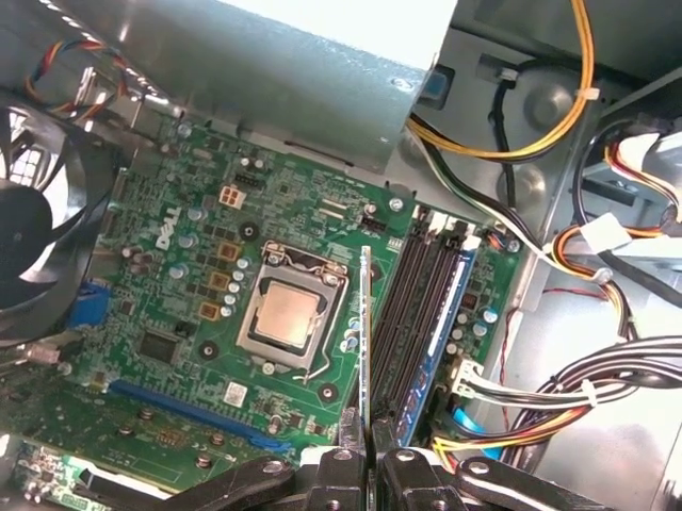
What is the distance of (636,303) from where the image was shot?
0.782 feet

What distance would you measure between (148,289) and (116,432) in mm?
83

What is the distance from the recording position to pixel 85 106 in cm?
20.6

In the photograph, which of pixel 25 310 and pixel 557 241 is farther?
pixel 557 241

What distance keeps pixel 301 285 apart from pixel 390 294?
0.052 m

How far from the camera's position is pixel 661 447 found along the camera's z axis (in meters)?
0.273

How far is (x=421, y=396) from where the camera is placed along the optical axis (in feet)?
0.726

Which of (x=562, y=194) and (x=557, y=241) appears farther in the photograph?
(x=562, y=194)

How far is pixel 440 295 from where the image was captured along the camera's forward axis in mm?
242

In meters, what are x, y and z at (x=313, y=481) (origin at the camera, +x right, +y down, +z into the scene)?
(-0.006, 0.047, 0.090)

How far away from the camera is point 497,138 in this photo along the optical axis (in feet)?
0.849

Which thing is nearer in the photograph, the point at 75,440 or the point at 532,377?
the point at 75,440

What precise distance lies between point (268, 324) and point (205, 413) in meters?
0.066

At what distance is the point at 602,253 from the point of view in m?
0.185

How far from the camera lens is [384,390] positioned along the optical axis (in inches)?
9.64

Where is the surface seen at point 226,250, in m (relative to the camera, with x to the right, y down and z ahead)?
(-0.066, -0.006, 0.246)

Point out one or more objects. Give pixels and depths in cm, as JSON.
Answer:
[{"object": "processor socket", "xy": [286, 320], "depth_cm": 24.6}, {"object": "motherboard", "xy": [182, 267], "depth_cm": 24.9}]

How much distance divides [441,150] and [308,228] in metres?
0.095
